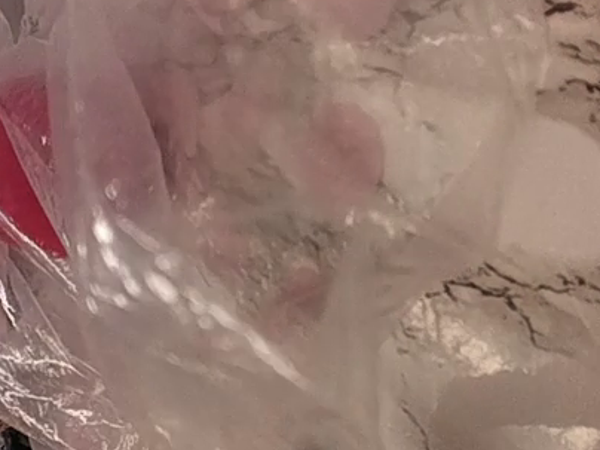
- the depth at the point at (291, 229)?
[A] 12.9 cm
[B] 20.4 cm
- A
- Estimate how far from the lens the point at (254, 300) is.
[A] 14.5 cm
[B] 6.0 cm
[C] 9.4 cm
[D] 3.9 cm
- A
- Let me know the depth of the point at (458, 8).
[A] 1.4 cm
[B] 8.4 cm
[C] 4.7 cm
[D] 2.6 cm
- B
